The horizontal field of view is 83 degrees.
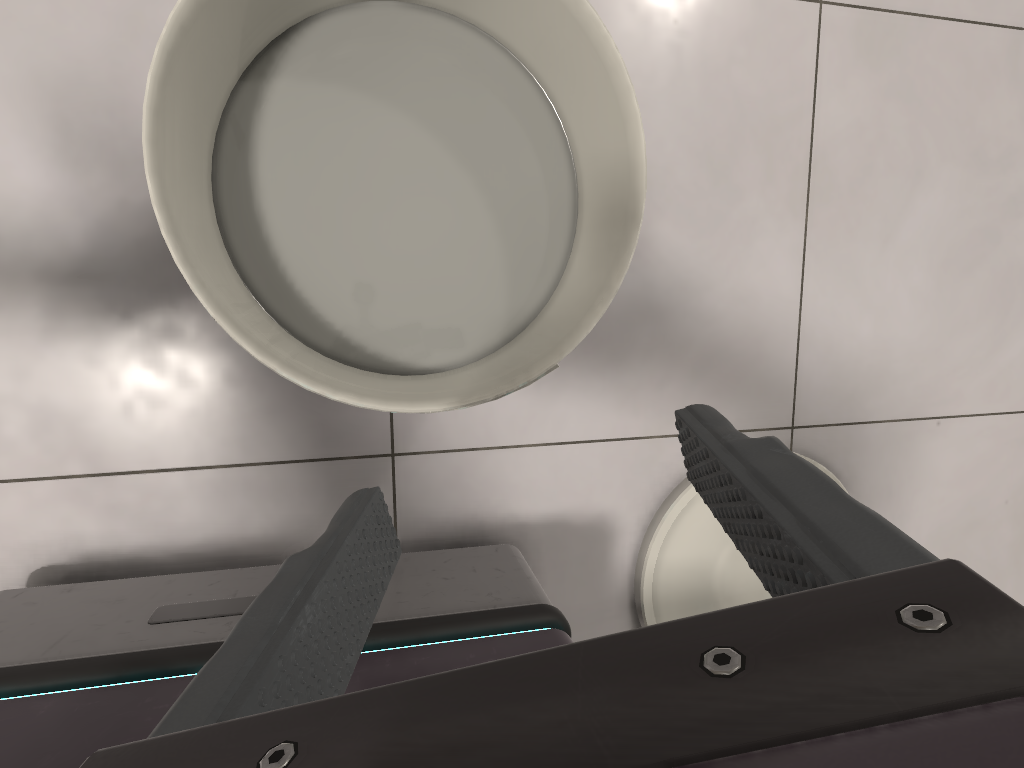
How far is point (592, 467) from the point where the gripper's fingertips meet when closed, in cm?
37.4

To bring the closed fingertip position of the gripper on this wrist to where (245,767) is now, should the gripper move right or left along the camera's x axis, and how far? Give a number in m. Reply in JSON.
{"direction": "left", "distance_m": 0.037}

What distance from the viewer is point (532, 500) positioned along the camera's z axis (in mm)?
538

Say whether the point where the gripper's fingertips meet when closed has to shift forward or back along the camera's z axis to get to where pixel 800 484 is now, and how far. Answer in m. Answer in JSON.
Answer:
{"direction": "back", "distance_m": 0.070}

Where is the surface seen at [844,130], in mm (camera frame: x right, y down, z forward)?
(319, -243, 561)

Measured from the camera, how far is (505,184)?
389mm

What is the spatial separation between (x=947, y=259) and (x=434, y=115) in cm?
56.1

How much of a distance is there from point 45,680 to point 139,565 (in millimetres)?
157

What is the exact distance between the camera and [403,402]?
0.313 metres

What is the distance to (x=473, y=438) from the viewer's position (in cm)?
51.6

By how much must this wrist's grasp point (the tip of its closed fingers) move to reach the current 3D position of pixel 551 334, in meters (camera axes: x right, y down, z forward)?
(0.017, -0.061, 0.174)

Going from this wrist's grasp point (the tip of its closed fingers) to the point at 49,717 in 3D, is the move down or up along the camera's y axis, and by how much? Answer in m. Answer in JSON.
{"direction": "down", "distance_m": 0.134}

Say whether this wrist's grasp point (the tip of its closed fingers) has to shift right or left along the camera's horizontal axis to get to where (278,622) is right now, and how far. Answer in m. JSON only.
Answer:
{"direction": "left", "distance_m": 0.053}

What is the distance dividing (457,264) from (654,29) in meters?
0.298

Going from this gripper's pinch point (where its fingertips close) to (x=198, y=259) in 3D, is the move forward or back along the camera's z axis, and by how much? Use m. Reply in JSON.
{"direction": "forward", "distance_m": 0.111}

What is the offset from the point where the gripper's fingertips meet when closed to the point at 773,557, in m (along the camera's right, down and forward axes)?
(0.042, 0.002, -0.073)

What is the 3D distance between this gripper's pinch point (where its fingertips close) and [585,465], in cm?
37.1

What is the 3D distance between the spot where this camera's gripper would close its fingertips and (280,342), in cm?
20.9

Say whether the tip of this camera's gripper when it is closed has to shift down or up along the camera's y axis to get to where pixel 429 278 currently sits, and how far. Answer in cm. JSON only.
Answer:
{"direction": "up", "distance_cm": 10.1}

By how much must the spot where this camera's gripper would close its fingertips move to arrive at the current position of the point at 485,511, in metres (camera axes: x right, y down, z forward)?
(-0.031, 0.084, 0.346)
